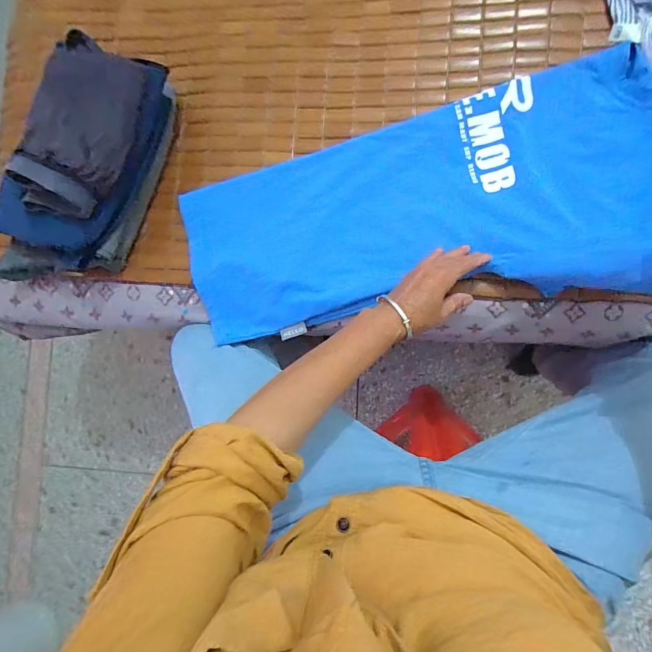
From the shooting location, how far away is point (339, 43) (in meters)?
0.558

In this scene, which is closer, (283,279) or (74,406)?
(283,279)

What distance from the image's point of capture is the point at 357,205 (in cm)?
52.2

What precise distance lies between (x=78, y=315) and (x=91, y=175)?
8.42 inches

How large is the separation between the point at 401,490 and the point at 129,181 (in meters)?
0.507

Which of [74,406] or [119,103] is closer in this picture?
[119,103]

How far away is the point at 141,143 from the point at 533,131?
0.503 m

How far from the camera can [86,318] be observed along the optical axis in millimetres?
586

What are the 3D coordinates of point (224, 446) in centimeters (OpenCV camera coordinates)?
(-7.3, 8.9, 27.9)

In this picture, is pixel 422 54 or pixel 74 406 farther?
pixel 74 406

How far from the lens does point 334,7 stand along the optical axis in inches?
22.19

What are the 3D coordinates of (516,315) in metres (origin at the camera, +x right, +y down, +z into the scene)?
(0.241, -0.012, 0.454)

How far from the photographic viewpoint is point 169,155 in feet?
1.870

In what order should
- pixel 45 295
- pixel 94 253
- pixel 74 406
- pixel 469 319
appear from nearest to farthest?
pixel 469 319 → pixel 94 253 → pixel 45 295 → pixel 74 406

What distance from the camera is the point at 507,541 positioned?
0.300m

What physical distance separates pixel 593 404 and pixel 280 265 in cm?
42.4

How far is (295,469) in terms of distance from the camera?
31.4 cm

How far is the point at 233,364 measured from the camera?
20.41 inches

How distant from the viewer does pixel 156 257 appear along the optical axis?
1.896ft

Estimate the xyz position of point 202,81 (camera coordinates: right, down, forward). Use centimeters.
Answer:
(-17.5, -35.4, 58.5)

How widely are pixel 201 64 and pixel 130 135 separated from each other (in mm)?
171

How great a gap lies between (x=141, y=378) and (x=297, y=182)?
0.822 m

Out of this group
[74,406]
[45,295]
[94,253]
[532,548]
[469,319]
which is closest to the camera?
[532,548]
